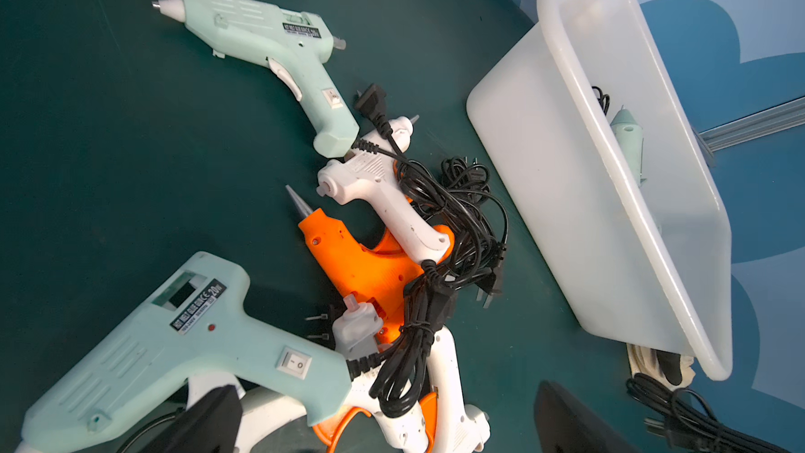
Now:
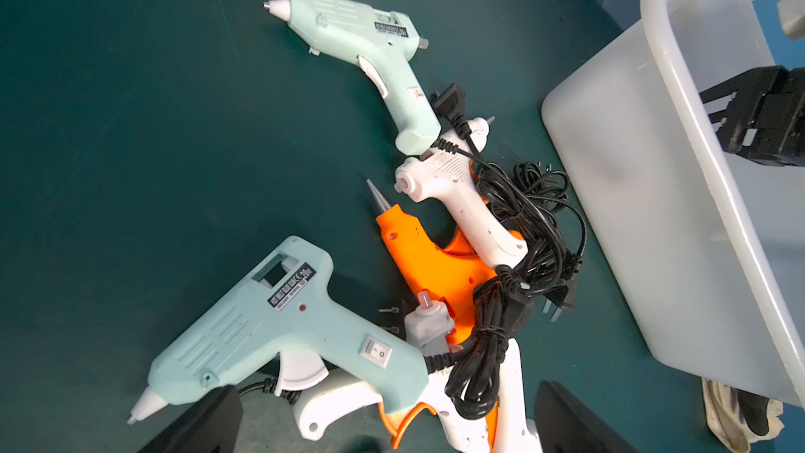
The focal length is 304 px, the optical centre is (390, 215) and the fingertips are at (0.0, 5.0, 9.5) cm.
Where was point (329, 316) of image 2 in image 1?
[242, 333]
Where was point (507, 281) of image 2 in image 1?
[431, 275]
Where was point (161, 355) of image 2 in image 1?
[37, 402]
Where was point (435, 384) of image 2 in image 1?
[360, 388]
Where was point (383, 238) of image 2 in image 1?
[307, 244]
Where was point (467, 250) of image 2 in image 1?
[396, 247]
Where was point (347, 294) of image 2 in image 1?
[268, 306]
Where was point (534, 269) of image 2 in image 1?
[463, 260]
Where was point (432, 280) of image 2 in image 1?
[360, 281]
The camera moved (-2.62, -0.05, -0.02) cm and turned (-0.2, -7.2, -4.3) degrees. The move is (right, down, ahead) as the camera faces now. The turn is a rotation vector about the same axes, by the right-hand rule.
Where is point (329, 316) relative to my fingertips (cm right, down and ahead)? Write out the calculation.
Same point in image 1: (242, 333)
Lens distortion: small
Corrected for the turn = (242, 333) rotated by (0.2, 7.2, 4.3) degrees = (279, 316)
Parallax in x = 279 - 329 = -50 px
Pixels from centre = 279 - 390 = -111 px
Depth = (focal length × move right - pixels from centre × move ahead) / parallax = (304 × (-2.62) - (-111) × (-0.02)) / (-50) = (-796.48 - 2.22) / (-50) = -798.7 / (-50) = 16.0 cm
Right of the camera ≈ -3.2 cm
Down from the camera ≈ 4.9 cm
From the fingertips = (right, down, depth) - fingertips = (-3.2, 4.9, 16.0) - (0.0, 5.0, 9.5) = (-3.2, -0.1, 6.5) cm
Would closing now pinch that exact spot? no
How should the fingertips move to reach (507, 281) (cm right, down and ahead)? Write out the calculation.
Same point in image 1: (431, 275)
Lens distortion: small
Corrected for the turn = (431, 275) rotated by (0.2, 7.2, 4.3) degrees = (466, 280)
Parallax in x = 466 - 507 = -41 px
Pixels from centre = 466 - 390 = 76 px
Depth = (focal length × move right - pixels from centre × move ahead) / parallax = (304 × (-2.62) - 76 × (-0.02)) / (-41) = (-796.48 - (-1.52)) / (-41) = -794.96 / (-41) = 19.4 cm
Right of the camera ≈ 7.5 cm
Down from the camera ≈ 3.9 cm
From the fingertips = (right, down, depth) - fingertips = (7.5, 3.9, 19.4) - (0.0, 5.0, 9.5) = (7.5, -1.1, 9.9) cm
Would closing now pinch that exact spot? no
